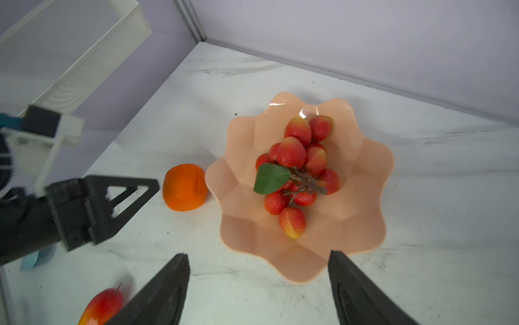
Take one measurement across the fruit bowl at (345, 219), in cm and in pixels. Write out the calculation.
True span: about 23.6 cm
Edge pixels: (221, 223), (382, 144)
Span in the image = sqrt((382 - 221)^2 + (223 - 144)^2) = 179 px
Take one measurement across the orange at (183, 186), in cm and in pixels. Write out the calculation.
True span: about 7.3 cm
Edge pixels: (179, 165), (189, 210)
Span in the image = sqrt((189 - 179)^2 + (210 - 165)^2) = 46 px
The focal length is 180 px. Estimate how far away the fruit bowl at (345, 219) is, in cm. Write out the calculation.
Distance = focal length * true span / span in the image = 180 * 23.6 / 179 = 23.7 cm
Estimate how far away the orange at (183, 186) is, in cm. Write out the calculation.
Distance = focal length * true span / span in the image = 180 * 7.3 / 46 = 28.6 cm
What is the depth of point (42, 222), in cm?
18.2
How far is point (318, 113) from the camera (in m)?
0.294
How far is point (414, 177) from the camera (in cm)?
26.8
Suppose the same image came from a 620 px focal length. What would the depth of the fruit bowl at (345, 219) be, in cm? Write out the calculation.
Distance = focal length * true span / span in the image = 620 * 23.6 / 179 = 81.7 cm
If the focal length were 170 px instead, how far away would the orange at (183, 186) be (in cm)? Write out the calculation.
Distance = focal length * true span / span in the image = 170 * 7.3 / 46 = 27.0 cm
